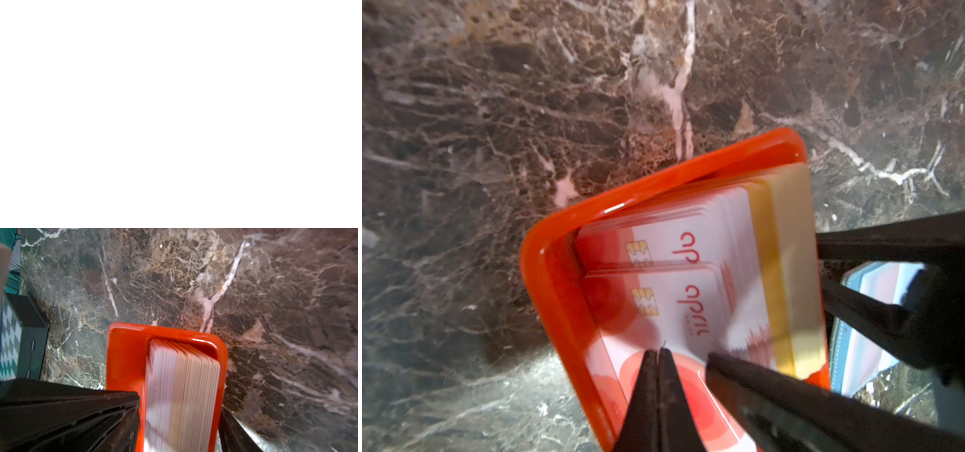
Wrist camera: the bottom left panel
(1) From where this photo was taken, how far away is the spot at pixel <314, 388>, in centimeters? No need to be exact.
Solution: Along the camera's viewing axis, the spot at pixel <314, 388> is 8cm out.
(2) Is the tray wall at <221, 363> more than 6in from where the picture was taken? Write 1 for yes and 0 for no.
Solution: 0
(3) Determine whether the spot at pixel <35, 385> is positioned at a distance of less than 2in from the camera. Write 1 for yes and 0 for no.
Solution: 0
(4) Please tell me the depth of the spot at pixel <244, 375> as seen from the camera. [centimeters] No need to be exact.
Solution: In camera coordinates, the spot at pixel <244, 375> has a depth of 10cm.
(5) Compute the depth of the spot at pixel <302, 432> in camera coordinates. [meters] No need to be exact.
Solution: The spot at pixel <302, 432> is at a depth of 0.08m.
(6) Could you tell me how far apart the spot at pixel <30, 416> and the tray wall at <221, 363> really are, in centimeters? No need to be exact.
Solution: Taking depth into account, the spot at pixel <30, 416> and the tray wall at <221, 363> are 10cm apart.
